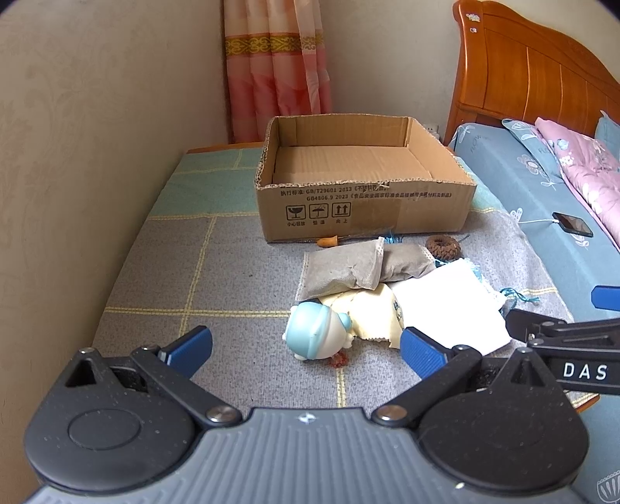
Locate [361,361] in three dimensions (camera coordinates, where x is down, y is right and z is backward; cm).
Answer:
(8.7, 4.7, -23.5)

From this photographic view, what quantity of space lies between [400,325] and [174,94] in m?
0.547

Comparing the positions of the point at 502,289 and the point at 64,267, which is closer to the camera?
the point at 64,267

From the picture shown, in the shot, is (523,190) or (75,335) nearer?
(75,335)

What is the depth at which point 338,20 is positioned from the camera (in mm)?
886

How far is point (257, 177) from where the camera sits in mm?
293

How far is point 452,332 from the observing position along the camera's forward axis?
0.762 ft

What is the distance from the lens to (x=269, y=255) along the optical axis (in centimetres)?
32.2

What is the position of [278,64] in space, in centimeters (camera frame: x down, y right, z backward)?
(-58.5, -8.5, -71.6)

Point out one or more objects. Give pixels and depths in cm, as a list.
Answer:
- blue-capped toy (316, 335): 20.9 cm
- grey checked mat (163, 271): 30.8 cm

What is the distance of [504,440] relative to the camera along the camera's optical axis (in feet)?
0.136

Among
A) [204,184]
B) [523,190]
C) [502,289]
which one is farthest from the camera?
[523,190]

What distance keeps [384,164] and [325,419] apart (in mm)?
443

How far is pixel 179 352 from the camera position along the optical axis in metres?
0.103

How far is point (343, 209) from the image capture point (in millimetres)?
304

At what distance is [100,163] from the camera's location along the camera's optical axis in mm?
274

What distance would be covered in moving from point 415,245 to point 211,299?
0.233m

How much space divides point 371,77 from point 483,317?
121.1 centimetres
